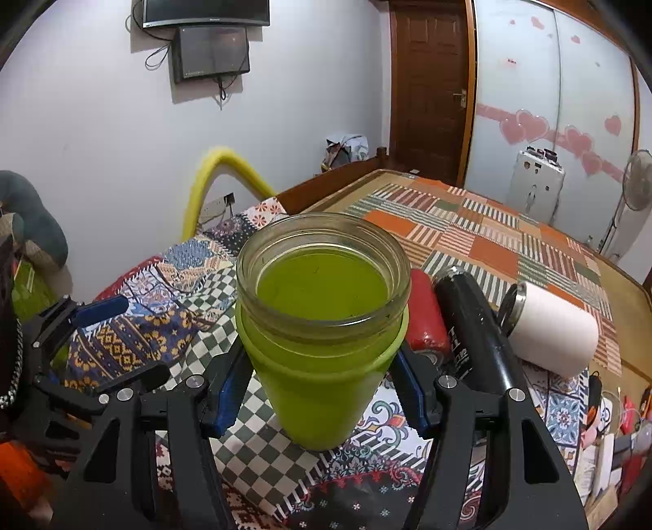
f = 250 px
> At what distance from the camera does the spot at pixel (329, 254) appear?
10.0 centimeters
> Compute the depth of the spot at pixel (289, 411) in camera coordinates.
10.9 centimeters
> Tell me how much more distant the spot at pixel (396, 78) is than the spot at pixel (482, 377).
182.2 centimeters
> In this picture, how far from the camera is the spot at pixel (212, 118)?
100.8 centimeters
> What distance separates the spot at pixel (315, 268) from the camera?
10.3 centimeters
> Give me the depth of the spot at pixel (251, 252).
9.1 centimeters
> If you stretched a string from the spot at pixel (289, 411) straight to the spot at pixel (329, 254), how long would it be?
7.8 centimeters
